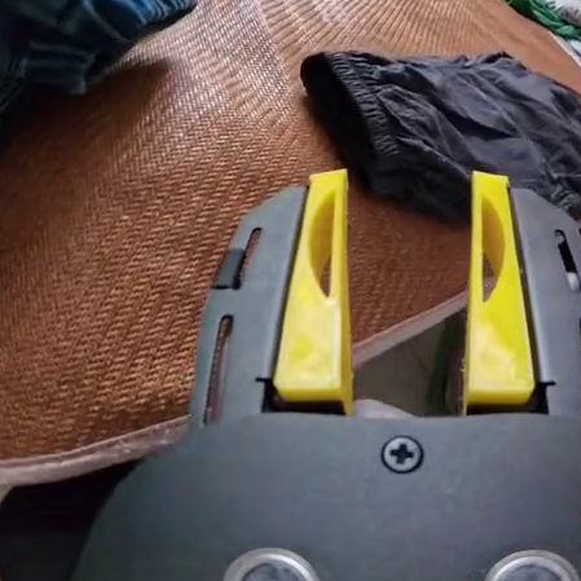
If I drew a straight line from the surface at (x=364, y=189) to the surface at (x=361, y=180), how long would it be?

0.8 centimetres

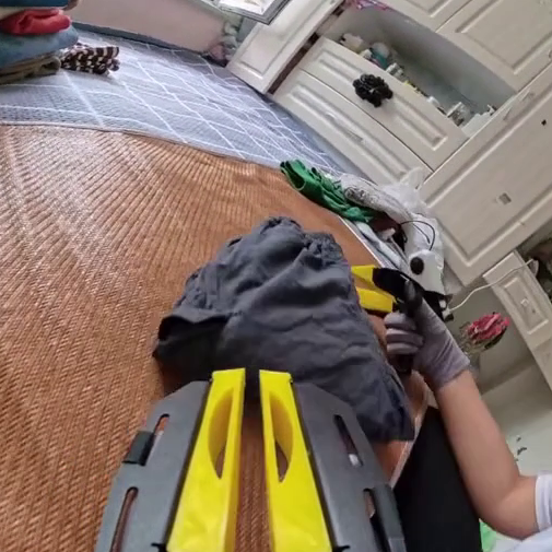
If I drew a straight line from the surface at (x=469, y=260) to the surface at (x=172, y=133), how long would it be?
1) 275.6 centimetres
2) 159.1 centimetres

2

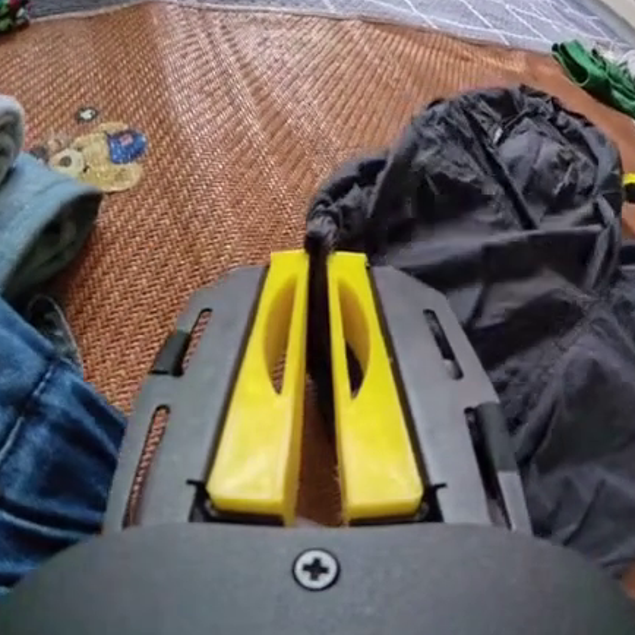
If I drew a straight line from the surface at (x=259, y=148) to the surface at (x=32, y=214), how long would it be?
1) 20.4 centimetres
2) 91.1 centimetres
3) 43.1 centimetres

1

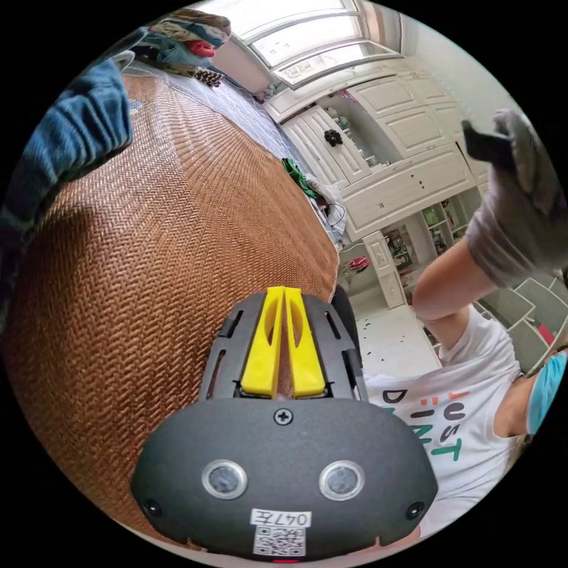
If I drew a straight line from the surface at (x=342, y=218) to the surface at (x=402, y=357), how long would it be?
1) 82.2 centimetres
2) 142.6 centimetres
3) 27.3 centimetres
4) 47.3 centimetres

2

